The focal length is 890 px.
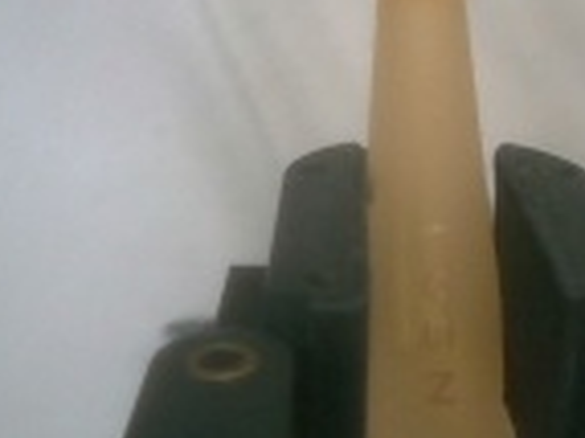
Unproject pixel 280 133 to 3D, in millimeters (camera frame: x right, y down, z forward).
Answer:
(-2, -18, 188)

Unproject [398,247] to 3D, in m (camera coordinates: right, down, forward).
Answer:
(0.010, 0.003, 0.082)

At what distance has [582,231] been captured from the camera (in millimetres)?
76

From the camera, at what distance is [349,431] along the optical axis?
6.9 cm

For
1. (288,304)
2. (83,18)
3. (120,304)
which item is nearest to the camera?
(288,304)

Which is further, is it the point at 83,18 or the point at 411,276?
the point at 83,18

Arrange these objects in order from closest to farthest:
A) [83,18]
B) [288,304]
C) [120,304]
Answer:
[288,304], [120,304], [83,18]

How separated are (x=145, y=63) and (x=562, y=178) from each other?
0.128 metres

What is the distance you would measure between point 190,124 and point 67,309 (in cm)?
4.5

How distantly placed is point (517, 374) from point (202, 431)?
30 millimetres

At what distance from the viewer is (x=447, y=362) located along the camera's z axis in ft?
0.259

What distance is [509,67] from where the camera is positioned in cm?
18.8

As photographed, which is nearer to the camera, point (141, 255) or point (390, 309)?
point (390, 309)

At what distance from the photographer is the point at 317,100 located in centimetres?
18.9

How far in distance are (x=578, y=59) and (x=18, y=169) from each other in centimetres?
12.1

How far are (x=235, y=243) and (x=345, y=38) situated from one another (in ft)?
0.171

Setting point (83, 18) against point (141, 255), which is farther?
point (83, 18)

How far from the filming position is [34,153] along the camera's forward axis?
19.1 centimetres

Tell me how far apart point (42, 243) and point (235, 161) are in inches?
1.65

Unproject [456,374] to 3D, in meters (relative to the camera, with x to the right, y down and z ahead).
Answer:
(0.015, 0.014, 0.079)

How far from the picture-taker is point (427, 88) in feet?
0.290

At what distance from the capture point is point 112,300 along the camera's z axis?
178 millimetres

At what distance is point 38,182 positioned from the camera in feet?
0.620
